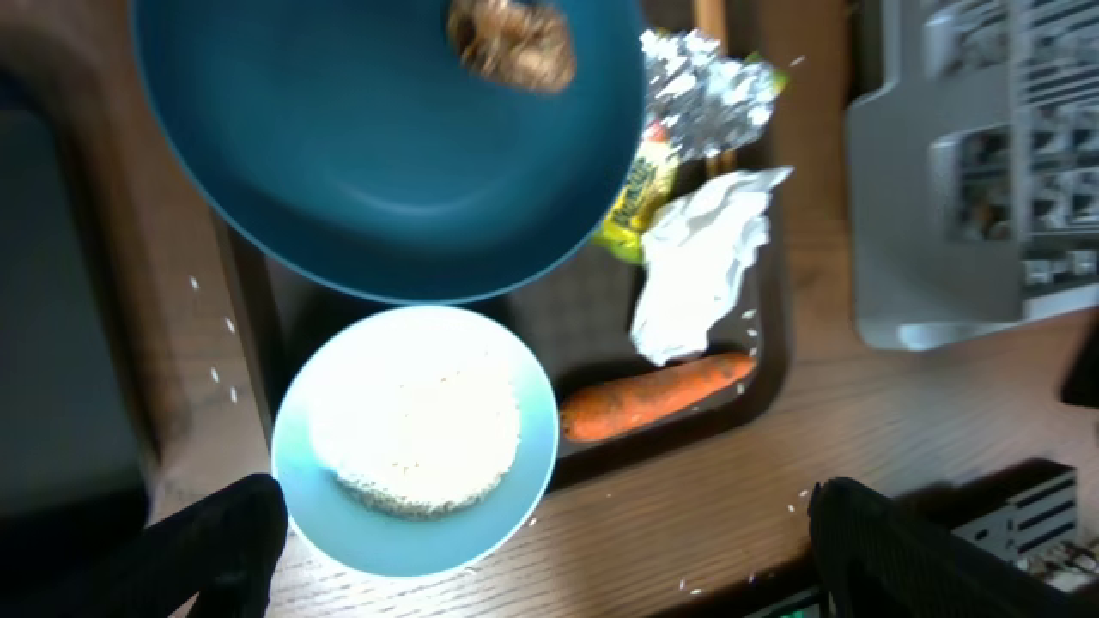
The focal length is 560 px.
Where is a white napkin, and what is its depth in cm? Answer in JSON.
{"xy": [708, 232], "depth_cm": 30.7}
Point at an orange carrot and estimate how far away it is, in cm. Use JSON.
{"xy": [615, 405], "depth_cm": 29.1}
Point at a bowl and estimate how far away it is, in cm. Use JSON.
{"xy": [387, 546], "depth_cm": 25.2}
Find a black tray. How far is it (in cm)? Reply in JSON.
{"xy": [567, 315], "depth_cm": 30.8}
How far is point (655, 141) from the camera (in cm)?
30.3
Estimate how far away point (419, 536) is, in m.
0.26
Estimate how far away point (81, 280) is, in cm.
22.4
